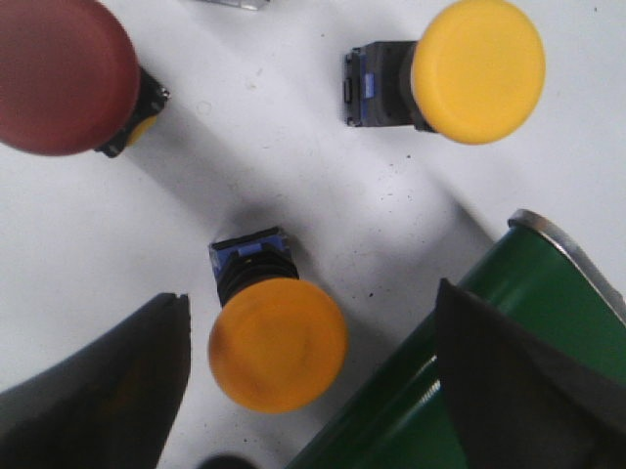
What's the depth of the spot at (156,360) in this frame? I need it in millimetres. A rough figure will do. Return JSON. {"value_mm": 93}
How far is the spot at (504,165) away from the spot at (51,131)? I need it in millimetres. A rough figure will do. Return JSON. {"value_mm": 184}
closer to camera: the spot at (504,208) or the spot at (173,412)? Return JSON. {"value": "spot at (173,412)"}
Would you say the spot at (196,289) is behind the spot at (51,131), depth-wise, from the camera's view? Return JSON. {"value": true}
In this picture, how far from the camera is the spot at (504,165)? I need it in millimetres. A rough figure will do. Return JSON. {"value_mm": 220}
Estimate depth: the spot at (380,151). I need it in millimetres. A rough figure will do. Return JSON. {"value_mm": 206}
